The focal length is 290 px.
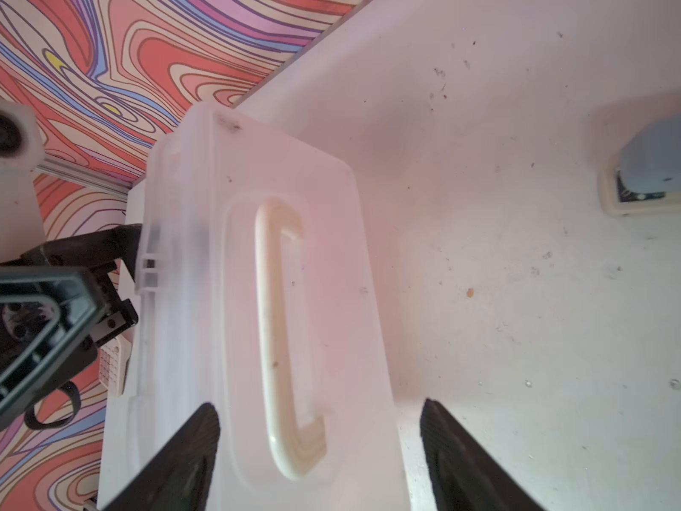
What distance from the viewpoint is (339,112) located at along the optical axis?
0.40 meters

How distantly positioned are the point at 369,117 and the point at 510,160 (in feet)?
0.56

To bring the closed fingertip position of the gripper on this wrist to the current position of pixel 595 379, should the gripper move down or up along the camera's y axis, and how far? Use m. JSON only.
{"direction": "down", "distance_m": 0.033}

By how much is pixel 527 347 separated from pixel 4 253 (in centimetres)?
35.2

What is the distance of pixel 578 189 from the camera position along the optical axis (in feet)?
0.81

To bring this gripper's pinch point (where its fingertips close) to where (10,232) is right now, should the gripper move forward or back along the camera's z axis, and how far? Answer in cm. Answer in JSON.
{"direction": "forward", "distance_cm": 4.3}

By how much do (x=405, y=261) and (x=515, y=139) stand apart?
14.3 centimetres

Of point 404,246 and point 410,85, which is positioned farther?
point 410,85

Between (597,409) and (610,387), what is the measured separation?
0.65 inches

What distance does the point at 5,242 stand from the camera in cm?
13.5

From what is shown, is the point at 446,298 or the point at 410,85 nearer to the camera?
the point at 446,298

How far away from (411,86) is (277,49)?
278 mm

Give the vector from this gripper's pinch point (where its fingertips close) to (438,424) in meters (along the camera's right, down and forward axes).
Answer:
(0.037, -0.005, -0.010)

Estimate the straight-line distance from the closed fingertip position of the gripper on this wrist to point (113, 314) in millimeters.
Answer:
172

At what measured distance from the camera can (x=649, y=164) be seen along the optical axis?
178 mm

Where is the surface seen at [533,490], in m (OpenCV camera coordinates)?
(0.143, 0.164, 0.228)

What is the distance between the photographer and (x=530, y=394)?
0.783ft

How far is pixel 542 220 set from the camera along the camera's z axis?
10.01 inches

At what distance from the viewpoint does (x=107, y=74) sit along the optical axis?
484 mm

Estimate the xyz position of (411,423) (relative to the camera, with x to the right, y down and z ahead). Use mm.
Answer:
(65, 149, 278)

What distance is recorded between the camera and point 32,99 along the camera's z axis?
0.51 meters

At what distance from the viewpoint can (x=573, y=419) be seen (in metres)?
0.22

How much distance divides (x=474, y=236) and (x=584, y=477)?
17.9 centimetres

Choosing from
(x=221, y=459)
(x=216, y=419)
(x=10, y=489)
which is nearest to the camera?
(x=216, y=419)

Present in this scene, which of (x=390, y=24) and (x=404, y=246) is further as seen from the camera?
(x=390, y=24)

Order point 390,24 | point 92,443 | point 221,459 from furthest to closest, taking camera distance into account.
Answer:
point 92,443 > point 390,24 > point 221,459

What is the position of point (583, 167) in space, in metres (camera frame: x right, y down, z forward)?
(0.192, -0.066, 0.247)
